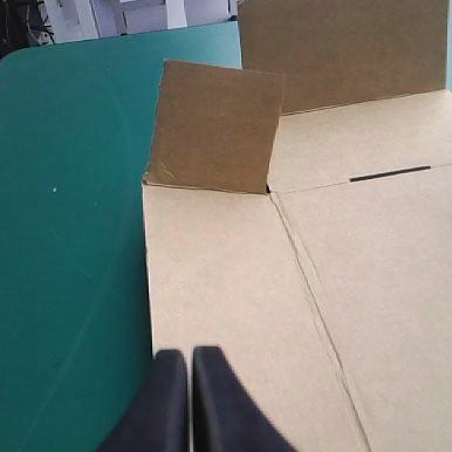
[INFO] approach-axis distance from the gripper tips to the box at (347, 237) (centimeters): 26.2
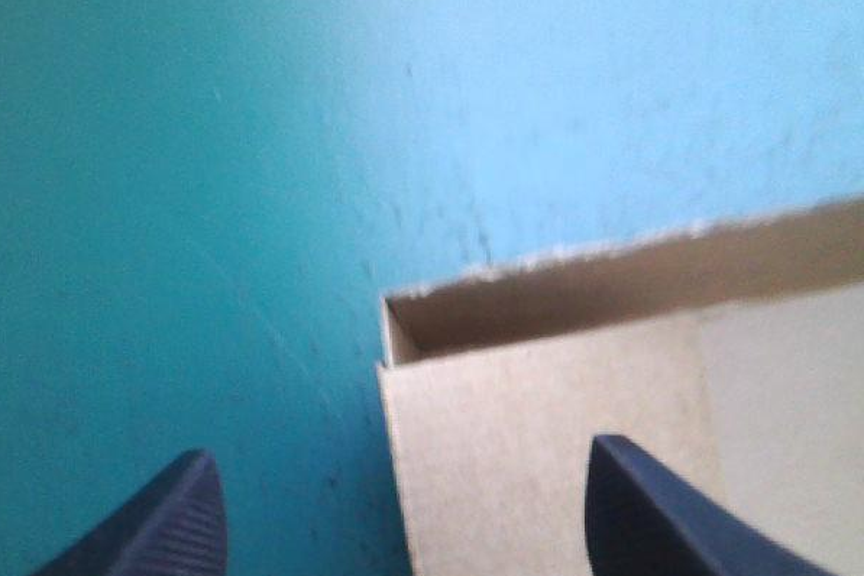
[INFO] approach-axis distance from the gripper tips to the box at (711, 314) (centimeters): 15.3
